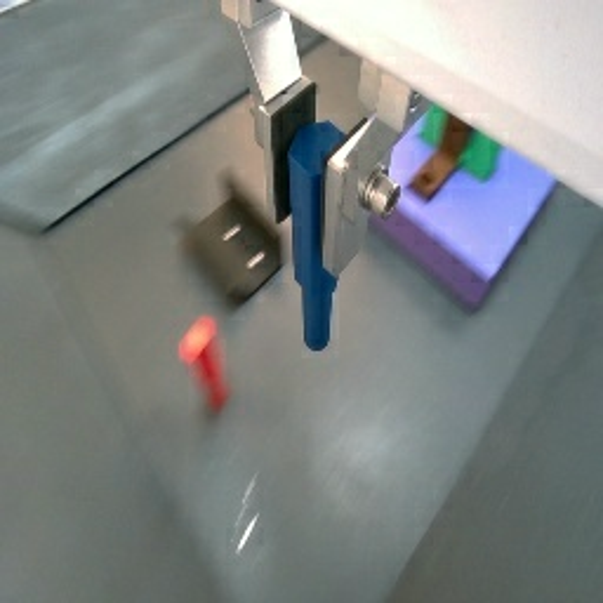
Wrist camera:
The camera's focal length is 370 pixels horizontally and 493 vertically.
Checking: how far is the spot at (594,269) from my camera right now? Reply in plain English.
Answer: The spot at (594,269) appears at a camera distance of 46 cm.
Report the point-to-point distance between the spot at (486,453) and the spot at (382,408). Reply in plain English.
Answer: The 3D distance between the spot at (486,453) and the spot at (382,408) comes to 11 cm.
Let me know the depth of the spot at (215,114). Reply in plain English.
Answer: From where the picture was taken, the spot at (215,114) is about 63 cm away.
